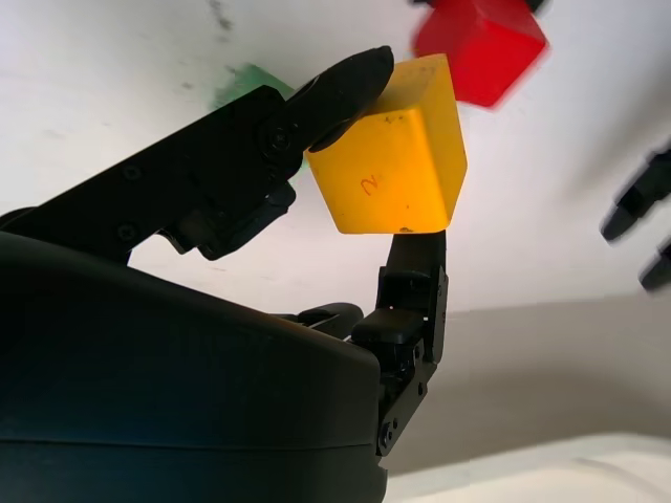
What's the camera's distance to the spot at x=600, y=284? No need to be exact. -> about 77 centimetres
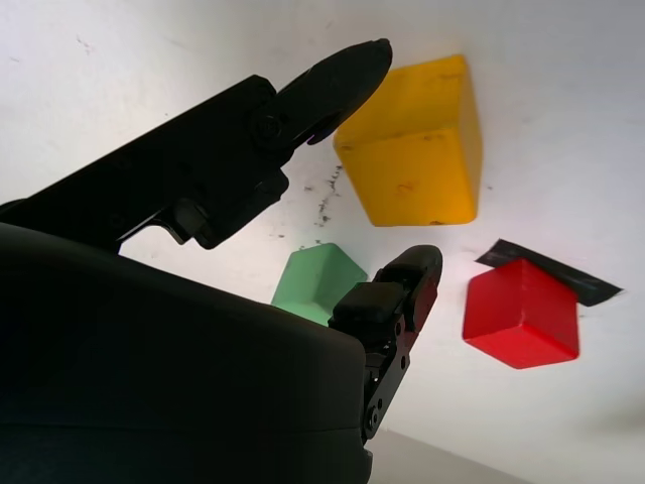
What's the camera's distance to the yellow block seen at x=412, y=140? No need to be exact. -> about 14 centimetres
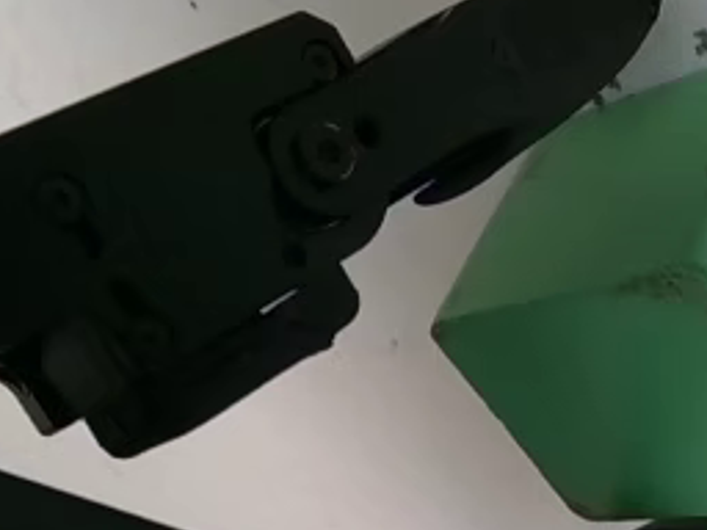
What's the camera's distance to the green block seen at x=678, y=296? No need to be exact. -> about 13 centimetres
